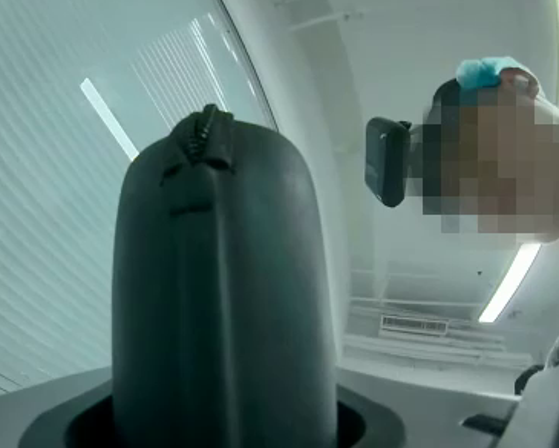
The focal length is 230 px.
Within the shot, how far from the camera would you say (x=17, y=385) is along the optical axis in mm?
172

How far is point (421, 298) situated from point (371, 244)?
125.5 centimetres

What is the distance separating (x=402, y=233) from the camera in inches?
105.13

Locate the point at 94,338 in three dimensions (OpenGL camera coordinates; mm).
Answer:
(-358, -225, -327)

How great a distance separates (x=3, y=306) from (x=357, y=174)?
2.603 meters

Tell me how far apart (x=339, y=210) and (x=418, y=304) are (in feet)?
6.484

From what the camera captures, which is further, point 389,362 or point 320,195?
point 389,362

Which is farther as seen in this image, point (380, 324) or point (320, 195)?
point (380, 324)

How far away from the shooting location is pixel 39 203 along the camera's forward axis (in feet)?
0.849

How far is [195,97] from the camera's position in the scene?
0.633 metres

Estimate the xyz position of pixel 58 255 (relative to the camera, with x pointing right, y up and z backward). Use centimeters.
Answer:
(-38.0, -4.6, -28.6)

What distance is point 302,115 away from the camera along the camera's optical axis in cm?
154.9

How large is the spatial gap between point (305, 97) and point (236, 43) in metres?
0.876

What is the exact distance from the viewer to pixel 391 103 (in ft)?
5.820

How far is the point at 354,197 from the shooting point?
102.12 inches

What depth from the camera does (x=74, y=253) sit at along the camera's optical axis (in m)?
0.312

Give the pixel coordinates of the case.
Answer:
(221,309)

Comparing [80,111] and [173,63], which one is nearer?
[80,111]
